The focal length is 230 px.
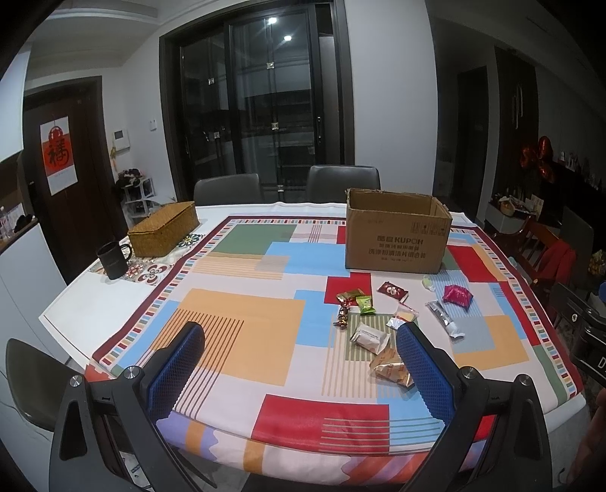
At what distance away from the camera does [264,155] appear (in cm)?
171.6

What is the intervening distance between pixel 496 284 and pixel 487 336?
19.7 centimetres

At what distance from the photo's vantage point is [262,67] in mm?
1302

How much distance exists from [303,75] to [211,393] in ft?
5.99

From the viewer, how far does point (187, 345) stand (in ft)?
0.29

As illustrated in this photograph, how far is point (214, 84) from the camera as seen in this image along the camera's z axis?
4.703ft

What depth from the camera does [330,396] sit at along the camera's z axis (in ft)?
0.93

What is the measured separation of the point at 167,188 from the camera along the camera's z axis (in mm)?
1891

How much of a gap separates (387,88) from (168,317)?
1677 mm

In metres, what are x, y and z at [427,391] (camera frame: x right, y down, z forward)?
(0.051, 0.054, 0.072)

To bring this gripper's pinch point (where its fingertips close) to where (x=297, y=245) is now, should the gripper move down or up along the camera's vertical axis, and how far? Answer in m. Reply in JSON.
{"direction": "up", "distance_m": 0.068}

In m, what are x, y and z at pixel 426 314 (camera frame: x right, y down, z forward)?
(0.244, 0.111, 0.394)

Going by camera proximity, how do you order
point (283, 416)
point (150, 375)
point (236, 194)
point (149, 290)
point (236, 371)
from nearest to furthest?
point (150, 375) → point (283, 416) → point (236, 371) → point (149, 290) → point (236, 194)

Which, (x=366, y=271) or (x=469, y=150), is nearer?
(x=366, y=271)

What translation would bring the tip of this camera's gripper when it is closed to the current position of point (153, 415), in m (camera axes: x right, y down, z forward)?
(-0.050, 0.020, -0.076)

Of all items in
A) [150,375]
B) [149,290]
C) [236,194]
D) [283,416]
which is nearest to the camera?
[150,375]

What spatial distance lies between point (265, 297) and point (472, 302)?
452 millimetres

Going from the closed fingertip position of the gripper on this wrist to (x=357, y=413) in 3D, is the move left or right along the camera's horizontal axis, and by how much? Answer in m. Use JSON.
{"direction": "right", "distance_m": 0.076}

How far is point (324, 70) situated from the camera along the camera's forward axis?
125.4 centimetres

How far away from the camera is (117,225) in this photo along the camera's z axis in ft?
5.79

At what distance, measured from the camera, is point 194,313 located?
441 millimetres

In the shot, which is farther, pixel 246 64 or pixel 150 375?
pixel 246 64

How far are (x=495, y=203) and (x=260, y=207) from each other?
254.2cm

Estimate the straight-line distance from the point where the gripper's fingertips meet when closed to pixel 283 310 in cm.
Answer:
31.9

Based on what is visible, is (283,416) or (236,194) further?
(236,194)

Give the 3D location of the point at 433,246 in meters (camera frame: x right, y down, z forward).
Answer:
(0.293, -0.024, 0.454)

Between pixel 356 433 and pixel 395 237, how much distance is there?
1.249ft
